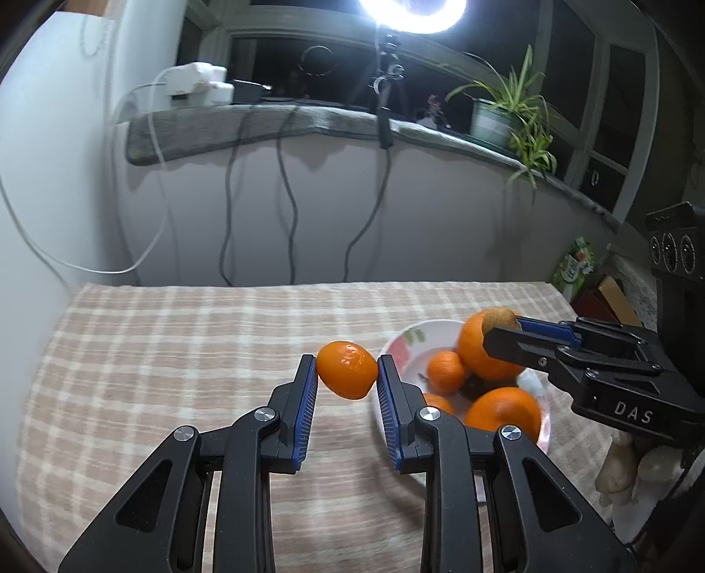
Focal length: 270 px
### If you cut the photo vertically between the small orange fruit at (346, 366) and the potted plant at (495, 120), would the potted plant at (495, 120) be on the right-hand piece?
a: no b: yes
b

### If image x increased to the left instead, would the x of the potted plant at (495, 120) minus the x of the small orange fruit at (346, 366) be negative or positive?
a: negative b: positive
a

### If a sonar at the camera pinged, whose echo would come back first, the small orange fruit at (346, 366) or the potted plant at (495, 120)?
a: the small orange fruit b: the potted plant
a

